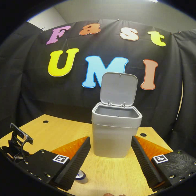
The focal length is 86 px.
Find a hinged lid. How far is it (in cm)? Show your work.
Position in the image: (118, 88)
Endpoints: (100, 87), (136, 91)
Size in the image = √((136 - 100)² + (91 - 87)²) = 36 px
Actual size ≈ 18.6 cm
Depth = focal length · actual size / size in the image = 86 · 18.6 / 36 = 44.4 cm
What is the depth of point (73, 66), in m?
0.587
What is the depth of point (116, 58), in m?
0.585
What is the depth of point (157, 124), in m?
0.745
